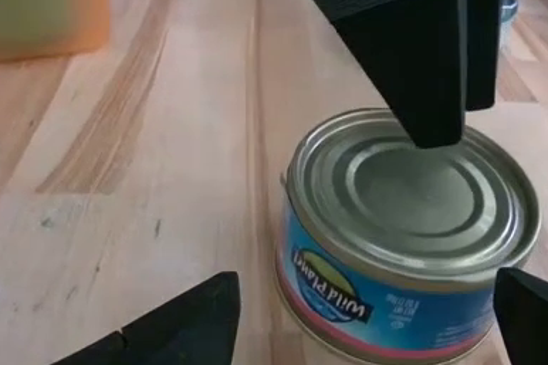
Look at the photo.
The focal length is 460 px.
What planar nudge makes the fingers point straight at the lid at 429,191? Roughly is fine.
Answer:
2 centimetres right, then 1 centimetre up.
How far does the hand have to reach forward to get level with the lid at 429,191? Roughly is fine.
Answer:
4 centimetres.
